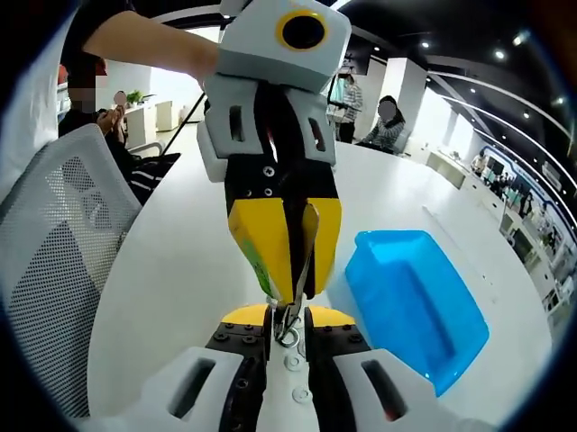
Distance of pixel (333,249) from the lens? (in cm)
8.9 cm

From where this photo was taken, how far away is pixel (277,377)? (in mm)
105 mm

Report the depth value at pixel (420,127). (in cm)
339.3 cm

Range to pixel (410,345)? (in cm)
9.3 cm

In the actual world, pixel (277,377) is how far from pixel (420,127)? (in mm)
5150 mm

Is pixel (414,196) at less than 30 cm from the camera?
No

